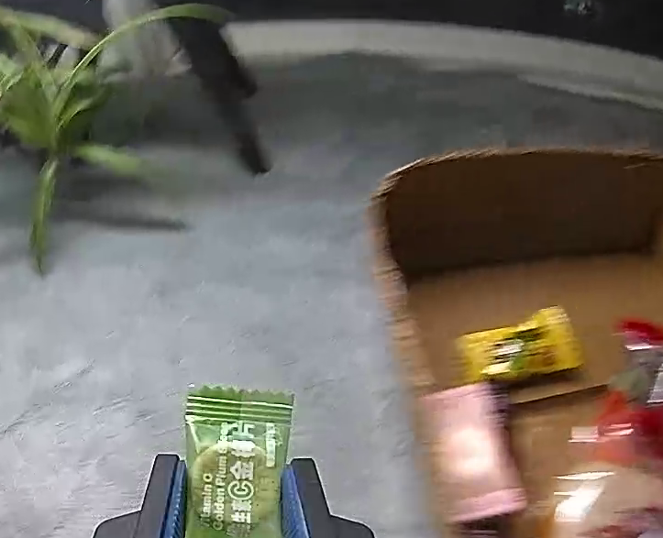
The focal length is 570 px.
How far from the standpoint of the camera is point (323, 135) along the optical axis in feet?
1.162

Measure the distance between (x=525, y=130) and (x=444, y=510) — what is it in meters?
0.288

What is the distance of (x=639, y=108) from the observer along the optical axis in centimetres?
38.5

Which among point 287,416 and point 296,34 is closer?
point 287,416

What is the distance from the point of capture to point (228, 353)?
246 mm

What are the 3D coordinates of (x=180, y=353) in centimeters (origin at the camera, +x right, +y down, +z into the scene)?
(-6.8, 3.8, 24.6)

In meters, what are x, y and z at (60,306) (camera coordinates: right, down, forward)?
(-0.138, 0.018, 0.266)

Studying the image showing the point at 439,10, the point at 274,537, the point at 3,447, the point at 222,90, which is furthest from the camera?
the point at 439,10

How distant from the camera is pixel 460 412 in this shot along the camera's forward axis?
7.23 inches

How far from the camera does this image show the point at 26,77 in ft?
0.842

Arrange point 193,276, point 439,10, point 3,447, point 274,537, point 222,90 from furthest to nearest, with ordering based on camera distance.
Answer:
1. point 439,10
2. point 222,90
3. point 193,276
4. point 3,447
5. point 274,537

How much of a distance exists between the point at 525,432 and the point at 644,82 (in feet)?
1.113

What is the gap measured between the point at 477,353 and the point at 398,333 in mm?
67

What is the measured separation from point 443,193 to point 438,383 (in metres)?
0.080

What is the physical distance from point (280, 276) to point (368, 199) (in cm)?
7.2

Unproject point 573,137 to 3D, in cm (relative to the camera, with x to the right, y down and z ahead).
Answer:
(16.7, -9.1, 35.4)

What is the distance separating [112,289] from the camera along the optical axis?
0.273 metres

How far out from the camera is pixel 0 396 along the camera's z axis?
23.0cm

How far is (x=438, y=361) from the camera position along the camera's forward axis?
9.28 inches

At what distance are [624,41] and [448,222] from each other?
0.308m

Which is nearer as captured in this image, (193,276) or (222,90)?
(193,276)

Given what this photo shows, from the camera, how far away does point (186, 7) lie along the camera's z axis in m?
0.258

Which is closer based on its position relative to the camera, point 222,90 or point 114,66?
point 222,90
